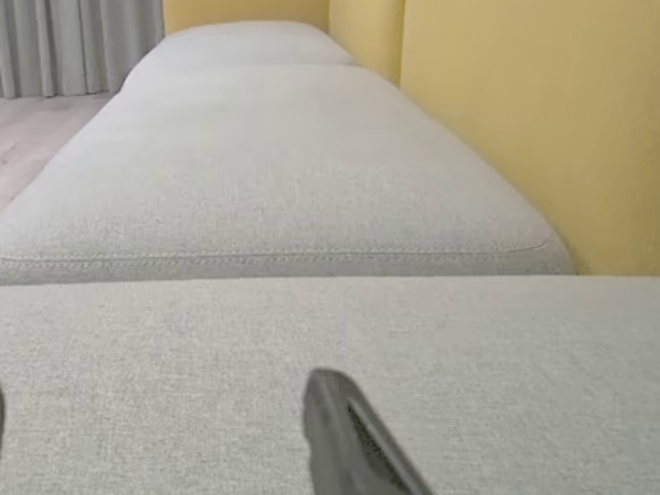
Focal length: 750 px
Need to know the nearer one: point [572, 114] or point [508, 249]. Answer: point [508, 249]
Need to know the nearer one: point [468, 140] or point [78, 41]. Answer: point [468, 140]
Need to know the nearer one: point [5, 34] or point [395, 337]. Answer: point [395, 337]
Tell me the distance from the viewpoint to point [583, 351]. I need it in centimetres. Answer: 40.8 cm
